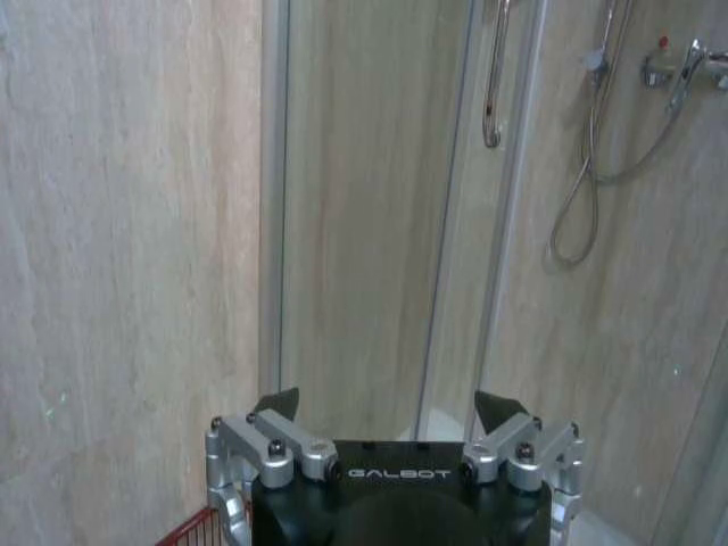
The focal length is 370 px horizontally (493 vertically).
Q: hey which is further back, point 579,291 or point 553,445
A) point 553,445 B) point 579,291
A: B)
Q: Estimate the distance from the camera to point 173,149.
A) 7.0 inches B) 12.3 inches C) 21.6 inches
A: C)
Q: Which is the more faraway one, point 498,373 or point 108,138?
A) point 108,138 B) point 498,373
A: B)
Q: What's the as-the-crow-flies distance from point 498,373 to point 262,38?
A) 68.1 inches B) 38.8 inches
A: B)
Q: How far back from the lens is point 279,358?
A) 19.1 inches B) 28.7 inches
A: B)
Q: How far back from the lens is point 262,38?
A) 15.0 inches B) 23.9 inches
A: B)
